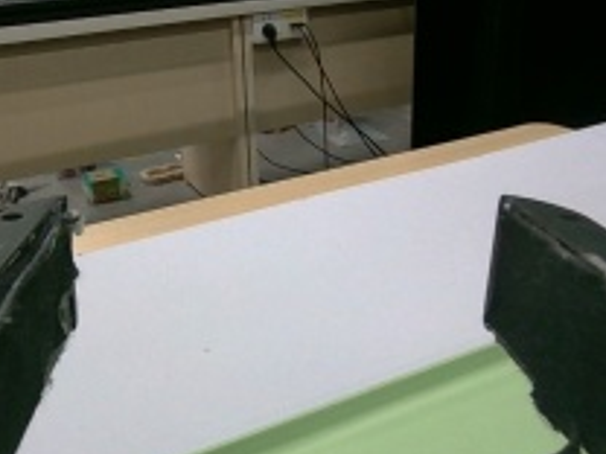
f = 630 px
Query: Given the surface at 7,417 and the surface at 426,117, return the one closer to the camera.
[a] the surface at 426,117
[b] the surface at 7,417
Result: [b] the surface at 7,417
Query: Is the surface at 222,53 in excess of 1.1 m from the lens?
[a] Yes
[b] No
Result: [a] Yes
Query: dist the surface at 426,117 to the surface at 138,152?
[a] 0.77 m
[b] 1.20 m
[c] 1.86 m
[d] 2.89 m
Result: [a] 0.77 m
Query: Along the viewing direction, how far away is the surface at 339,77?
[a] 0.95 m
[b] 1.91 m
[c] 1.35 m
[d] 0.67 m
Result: [b] 1.91 m
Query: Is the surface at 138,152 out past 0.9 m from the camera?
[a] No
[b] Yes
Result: [b] Yes
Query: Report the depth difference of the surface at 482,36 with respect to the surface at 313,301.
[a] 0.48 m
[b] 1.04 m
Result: [b] 1.04 m
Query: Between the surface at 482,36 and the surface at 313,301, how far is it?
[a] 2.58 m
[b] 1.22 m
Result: [b] 1.22 m
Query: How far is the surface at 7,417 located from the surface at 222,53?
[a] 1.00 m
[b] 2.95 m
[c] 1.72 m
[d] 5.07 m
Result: [c] 1.72 m
